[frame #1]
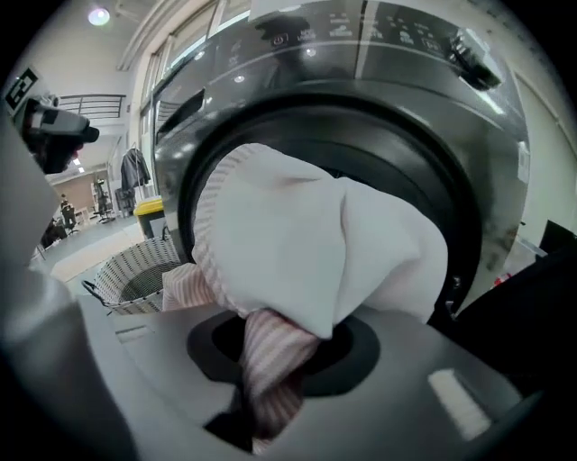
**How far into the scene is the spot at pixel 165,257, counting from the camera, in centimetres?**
51.6cm

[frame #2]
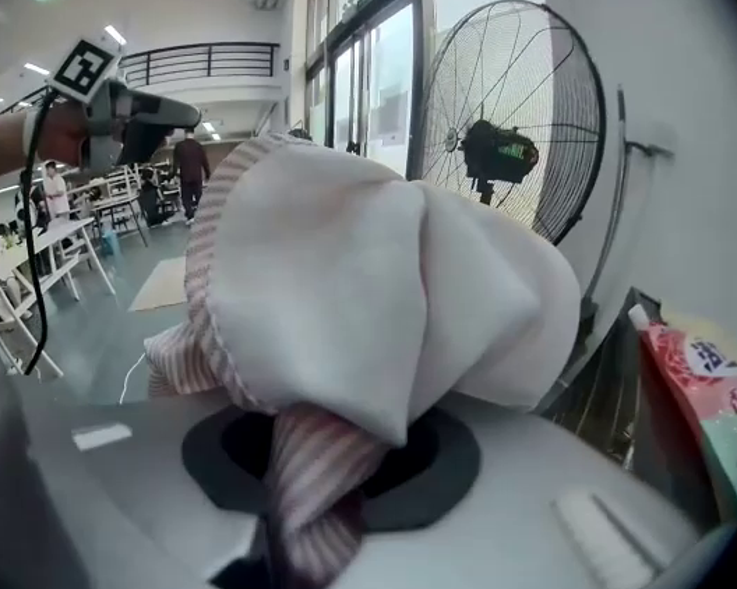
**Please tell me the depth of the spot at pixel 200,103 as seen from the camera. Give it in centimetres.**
220.0cm

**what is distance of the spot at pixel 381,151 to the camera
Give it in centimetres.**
163.5cm

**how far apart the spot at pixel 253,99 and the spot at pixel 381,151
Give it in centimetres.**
337.2cm

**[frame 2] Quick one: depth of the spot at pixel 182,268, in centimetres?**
170.2cm

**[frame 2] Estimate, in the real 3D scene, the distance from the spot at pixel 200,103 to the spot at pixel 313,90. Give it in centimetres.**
233.0cm

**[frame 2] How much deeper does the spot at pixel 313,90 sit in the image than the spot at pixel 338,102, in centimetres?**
39.2cm

